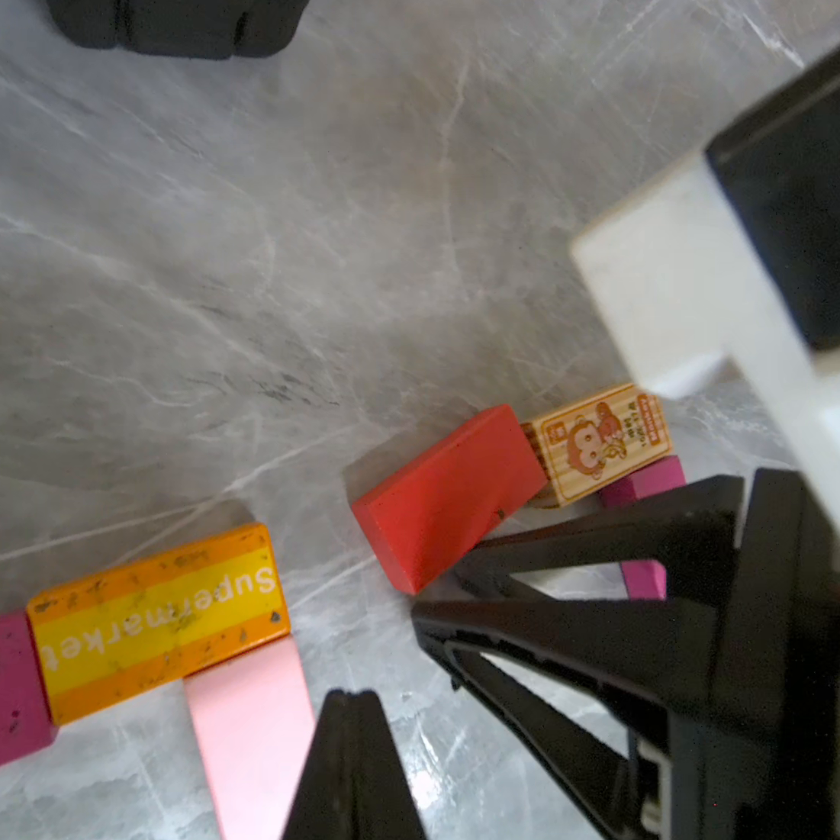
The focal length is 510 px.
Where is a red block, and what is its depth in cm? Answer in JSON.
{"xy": [445, 500], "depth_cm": 15.8}
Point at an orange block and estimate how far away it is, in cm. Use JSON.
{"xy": [150, 620], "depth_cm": 12.5}
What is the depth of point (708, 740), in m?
0.08
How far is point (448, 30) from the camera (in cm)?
20.0
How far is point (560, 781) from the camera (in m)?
0.13
